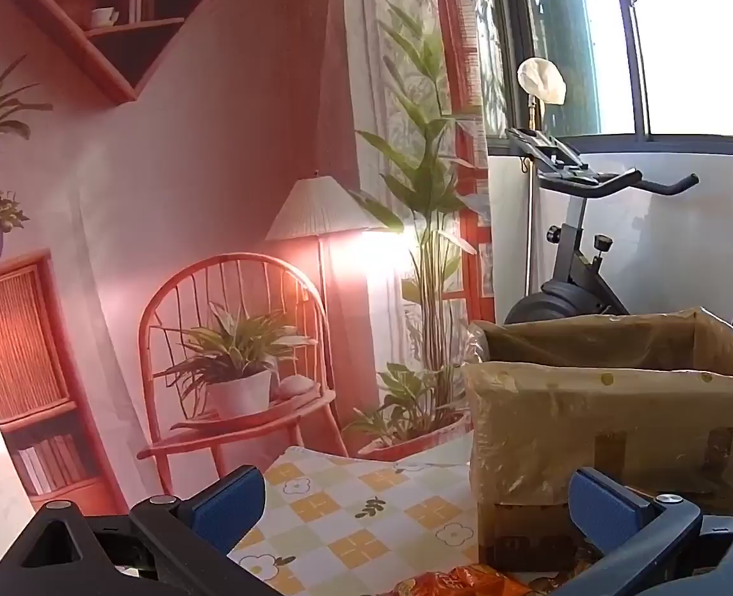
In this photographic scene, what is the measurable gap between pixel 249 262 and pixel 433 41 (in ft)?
2.379

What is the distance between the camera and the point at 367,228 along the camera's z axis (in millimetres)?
1084

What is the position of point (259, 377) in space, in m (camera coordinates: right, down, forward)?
(-0.226, 0.162, 0.984)

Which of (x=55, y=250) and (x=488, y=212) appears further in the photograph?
(x=488, y=212)

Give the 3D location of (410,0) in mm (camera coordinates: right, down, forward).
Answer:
(88, -759, 1050)

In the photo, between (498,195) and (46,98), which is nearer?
(46,98)

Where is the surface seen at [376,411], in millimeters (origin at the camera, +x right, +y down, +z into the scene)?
(23, 278, 1162)

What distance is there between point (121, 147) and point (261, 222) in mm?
325

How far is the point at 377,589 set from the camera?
0.428 metres

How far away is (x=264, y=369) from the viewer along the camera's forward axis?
3.236 feet

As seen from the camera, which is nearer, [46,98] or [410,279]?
[46,98]

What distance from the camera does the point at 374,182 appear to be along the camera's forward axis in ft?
3.532

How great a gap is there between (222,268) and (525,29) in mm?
1572

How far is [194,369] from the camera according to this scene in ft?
2.994

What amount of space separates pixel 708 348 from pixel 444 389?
0.837 meters

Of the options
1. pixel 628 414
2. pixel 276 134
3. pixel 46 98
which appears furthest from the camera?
pixel 276 134

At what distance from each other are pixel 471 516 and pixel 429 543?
7.0 cm

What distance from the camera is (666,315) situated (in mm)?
528

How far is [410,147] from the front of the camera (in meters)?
1.114

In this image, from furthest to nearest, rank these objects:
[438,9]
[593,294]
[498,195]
[498,195]
[593,294]
[438,9]

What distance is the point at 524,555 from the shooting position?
0.433 metres

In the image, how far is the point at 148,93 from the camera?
2.606 ft

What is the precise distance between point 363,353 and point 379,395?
0.119m
